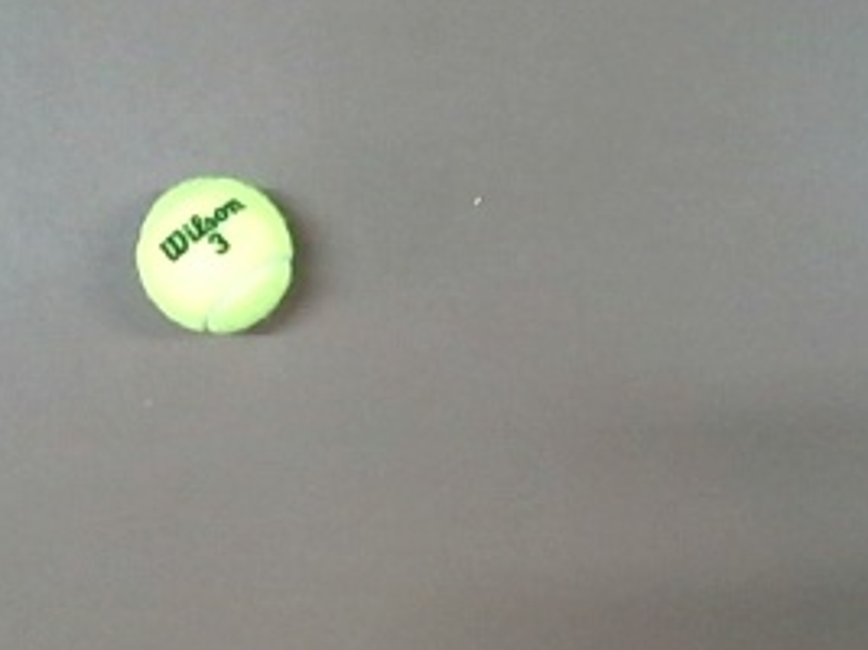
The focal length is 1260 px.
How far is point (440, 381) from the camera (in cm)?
60.7
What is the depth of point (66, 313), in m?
0.60
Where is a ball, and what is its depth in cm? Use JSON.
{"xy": [212, 245], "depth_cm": 53.6}
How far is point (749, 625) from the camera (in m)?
0.63
